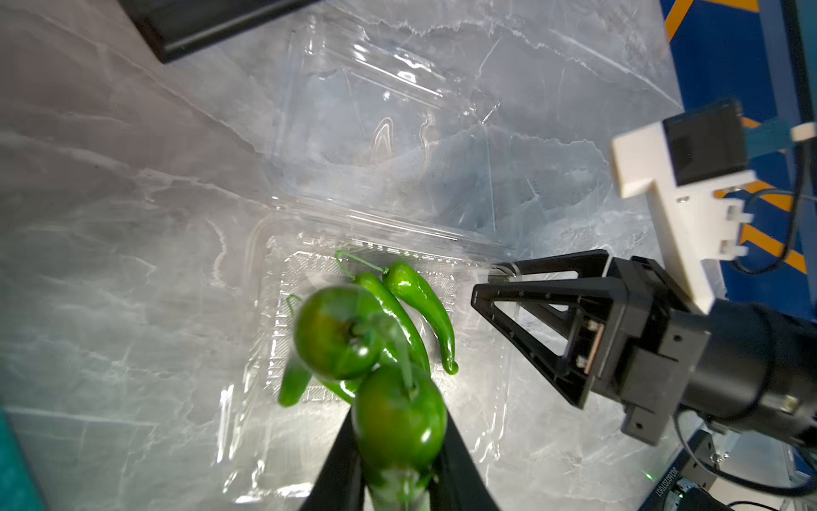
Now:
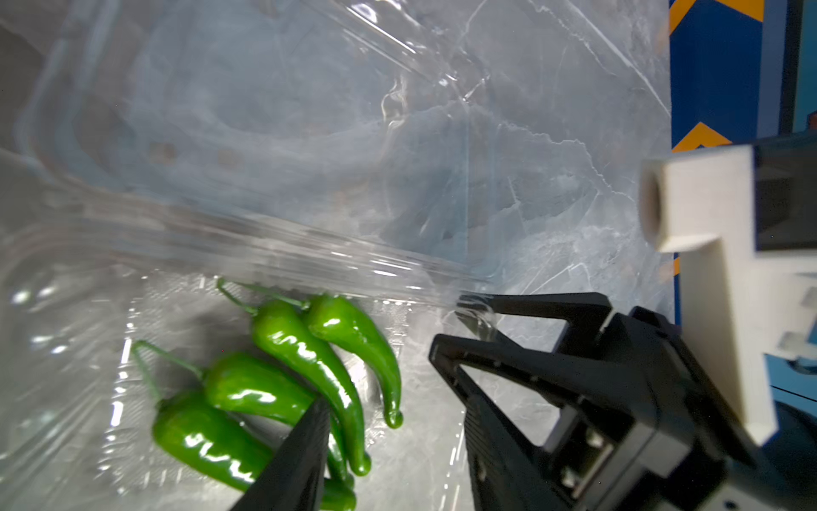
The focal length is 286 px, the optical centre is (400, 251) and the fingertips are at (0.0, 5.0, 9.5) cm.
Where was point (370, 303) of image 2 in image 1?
[427, 275]
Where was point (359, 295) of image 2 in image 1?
[418, 269]
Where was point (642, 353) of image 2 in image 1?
[625, 273]
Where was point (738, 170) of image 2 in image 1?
[656, 136]
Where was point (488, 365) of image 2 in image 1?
[515, 296]
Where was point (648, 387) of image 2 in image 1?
[623, 283]
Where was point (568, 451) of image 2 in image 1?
[578, 346]
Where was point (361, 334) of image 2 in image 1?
[422, 292]
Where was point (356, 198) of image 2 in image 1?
[410, 201]
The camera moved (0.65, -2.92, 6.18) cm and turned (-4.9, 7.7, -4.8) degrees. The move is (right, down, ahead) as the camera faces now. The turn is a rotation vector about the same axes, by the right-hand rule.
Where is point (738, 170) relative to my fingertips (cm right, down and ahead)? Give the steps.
Same point in image 1: (656, 136)
Lens distortion: small
With the camera's turn undone = (656, 136) rotated by (4.9, -7.7, 4.8) degrees = (609, 139)
Disparity in x = 609 − 738 = -129 px
Pixels from centre = 609 − 400 = 209 px
Depth = (focal length × move right − pixels from centre × move ahead) ÷ disparity = (286 × 0.65 − 209 × 6.18) ÷ (-129) = (185.9 − 1291.62) ÷ (-129) = -1105.72 ÷ (-129) = 8.6 cm
Right of the camera = (x − centre x) × depth ÷ focal length = (738 − 400) × 8.6 ÷ 286 = 10.2 cm
Down from the camera = (y − centre y) × depth ÷ focal length = (170 − 251) × 8.6 ÷ 286 = -2.4 cm
From the fingertips = (right, down, depth) − fingertips = (10.2, -2.4, 8.6) − (0.0, 5.0, 9.5) = (10.2, -7.4, -0.9) cm
Would the fingertips close on that exact spot? no
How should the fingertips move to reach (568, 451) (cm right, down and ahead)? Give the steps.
Same point in image 1: (578, 346)
Lens distortion: small
With the camera's turn undone = (578, 346) rotated by (4.9, -7.7, 4.8) degrees = (518, 326)
Disparity in y = 326 − 451 = -125 px
Pixels from centre = 326 − 251 = 75 px
Depth = (focal length × move down − pixels from centre × move ahead) ÷ disparity = (286 × (-2.92) − 75 × 6.18) ÷ (-125) = (-835.12 − 463.5) ÷ (-125) = -1298.62 ÷ (-125) = 10.4 cm
Right of the camera ≈ 6.1 cm
Down from the camera ≈ 6.8 cm
From the fingertips = (right, down, depth) − fingertips = (6.1, 6.8, 10.4) − (0.0, 5.0, 9.5) = (6.1, 1.8, 0.9) cm
Would the fingertips close on that exact spot? no
